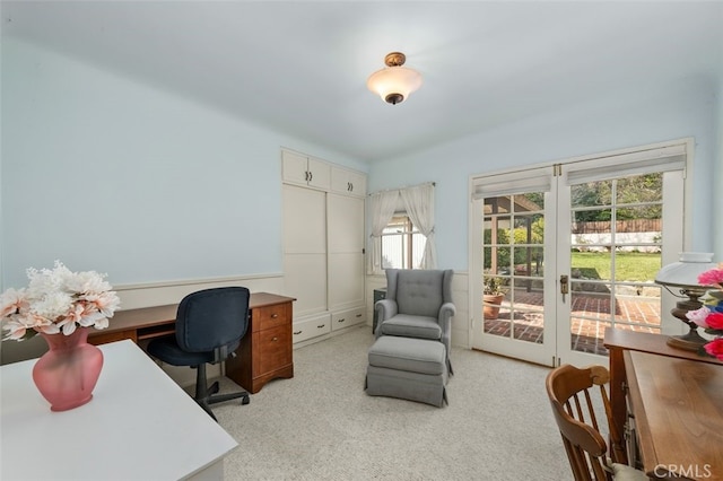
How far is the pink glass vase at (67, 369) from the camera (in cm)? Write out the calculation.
Opposite edges: (76, 328), (76, 407)
True span ~ 25.4 cm
Span in the image = 407 - 328 = 79 px
Focal length ~ 270 px
Depth = focal length * true span / span in the image = 270 * 25.4 / 79 = 86.8 cm
